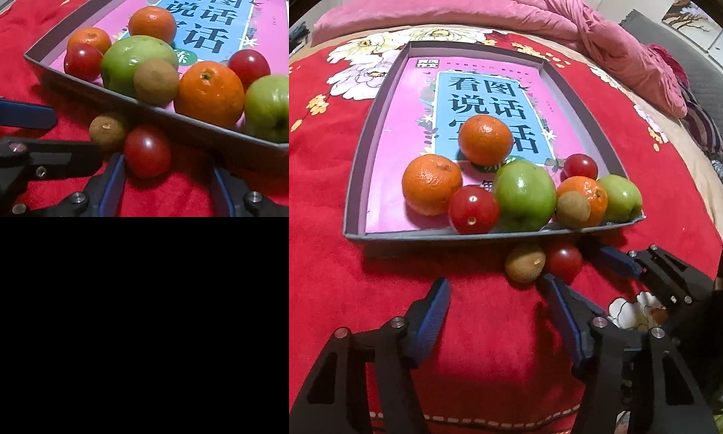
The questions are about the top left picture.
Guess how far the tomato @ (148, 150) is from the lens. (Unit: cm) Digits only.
10.7
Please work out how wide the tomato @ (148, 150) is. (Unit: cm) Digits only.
2.6
